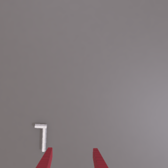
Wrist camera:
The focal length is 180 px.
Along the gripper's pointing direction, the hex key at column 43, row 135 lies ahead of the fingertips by 10.7 cm.
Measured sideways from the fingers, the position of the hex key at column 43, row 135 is 4.2 cm to the left.
